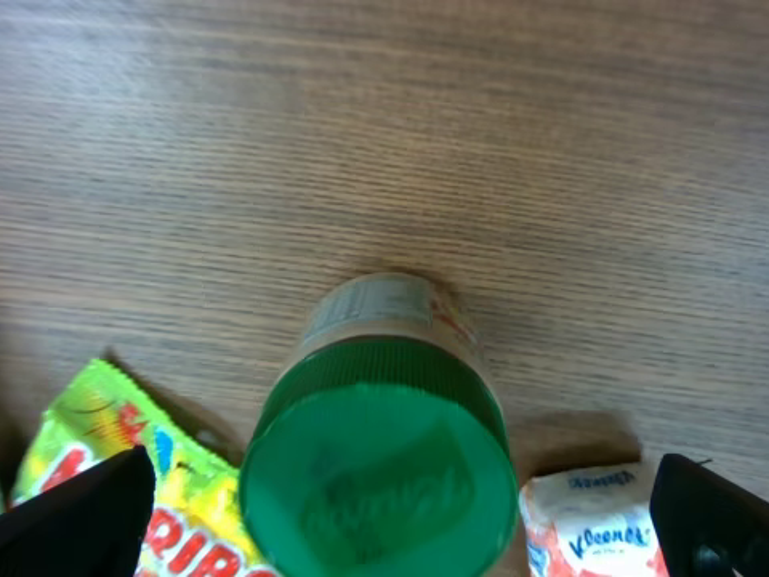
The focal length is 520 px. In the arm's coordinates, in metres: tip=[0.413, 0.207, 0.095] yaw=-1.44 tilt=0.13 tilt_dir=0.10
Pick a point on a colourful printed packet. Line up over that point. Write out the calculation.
Colourful printed packet: at (103, 417)
Where the gripper would land: (401, 416)
Error right in the image ≈ -0.116 m
Error up in the image ≈ -0.048 m
Image right, in the arm's axes = (cos(yaw), sin(yaw)) = (cos(-1.44), sin(-1.44)) = (0.130, -0.991)
Image up, in the arm's axes = (-sin(yaw), cos(yaw)) = (0.991, 0.130)
Move = error right × image right + error up × image up = -0.116 × (0.130, -0.991) + (-0.048) × (0.991, 0.130) = (-0.063, 0.109) m
Target = tip + move = (0.413, 0.207) + (-0.063, 0.109) = (0.350, 0.316) m
Length of the move = √((-0.063)² + 0.109²) = 0.126 m
Lined up already (within 0.02 m)? 0.126 ≥ 0.02, so no
